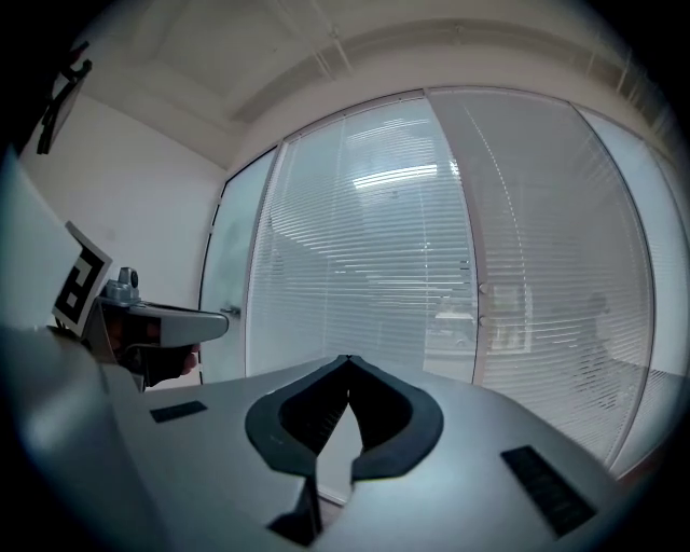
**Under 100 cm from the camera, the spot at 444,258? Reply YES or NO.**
YES

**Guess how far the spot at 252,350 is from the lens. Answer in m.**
roughly 0.768 m

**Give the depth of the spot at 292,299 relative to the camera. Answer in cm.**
roughly 69.6 cm

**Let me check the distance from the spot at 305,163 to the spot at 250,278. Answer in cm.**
roughly 74.7 cm

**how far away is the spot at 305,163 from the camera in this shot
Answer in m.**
roughly 0.837 m

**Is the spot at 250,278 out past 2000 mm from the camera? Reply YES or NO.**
NO

